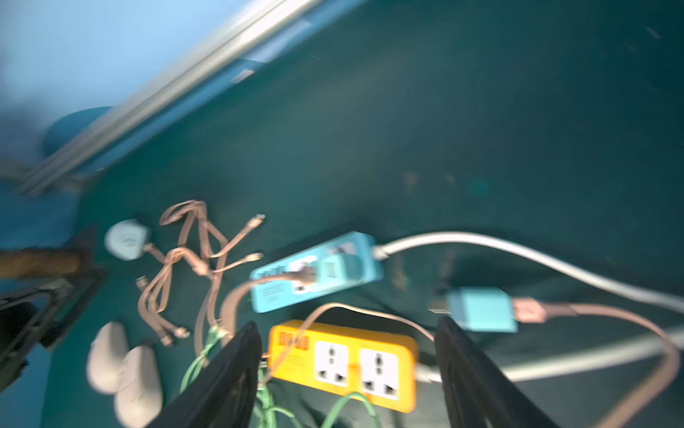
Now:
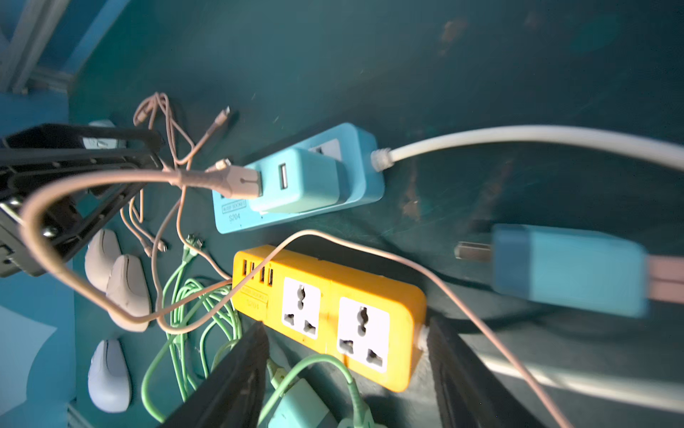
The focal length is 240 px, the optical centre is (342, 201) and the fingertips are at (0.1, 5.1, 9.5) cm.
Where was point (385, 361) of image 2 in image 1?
[397, 391]
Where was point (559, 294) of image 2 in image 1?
[482, 323]
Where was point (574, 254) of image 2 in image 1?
[484, 301]
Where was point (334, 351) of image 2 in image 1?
[360, 390]
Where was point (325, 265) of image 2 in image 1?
[345, 329]
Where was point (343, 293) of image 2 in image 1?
[363, 345]
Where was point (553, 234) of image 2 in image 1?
[474, 290]
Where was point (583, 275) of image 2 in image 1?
[490, 312]
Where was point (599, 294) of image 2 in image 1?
[497, 321]
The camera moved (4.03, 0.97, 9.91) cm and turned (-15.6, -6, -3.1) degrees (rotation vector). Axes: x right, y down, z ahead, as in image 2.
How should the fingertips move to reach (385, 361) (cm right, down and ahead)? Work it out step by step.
Match in image 1: (397, 391)
Lens distortion: small, but non-square pixels can throw off triangulation
Estimated depth: about 14.0 cm
Right of the camera: about 2.5 cm
Down from the camera: about 8.7 cm
From the fingertips = (right, down, depth) - fingertips = (2.5, 8.7, 14.0) - (0.1, 5.1, 9.5) = (2.4, 3.6, 4.5) cm
If I closed now, would that point be between the fingertips? no
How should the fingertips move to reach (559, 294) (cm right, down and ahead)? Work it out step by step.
Match in image 1: (482, 323)
Lens distortion: small
With the camera's turn undone = (482, 323) rotated by (15.6, 6, 3.1) degrees = (497, 262)
Shift in x = 497 - 559 = -62 px
Pixels from centre = 497 - 342 = 155 px
Depth = (focal length * move right - pixels from centre * move ahead) / shift = (240 * 4.03 - 155 * 9.91) / (-62) = (967.2 - 1536.05) / (-62) = -568.85 / (-62) = 9.2 cm
Right of the camera: about 8.4 cm
Down from the camera: about 3.4 cm
From the fingertips = (right, down, depth) - fingertips = (8.4, 3.4, 9.2) - (0.1, 5.1, 9.5) = (8.3, -1.7, -0.3) cm
If I closed now, would that point be between the fingertips? no
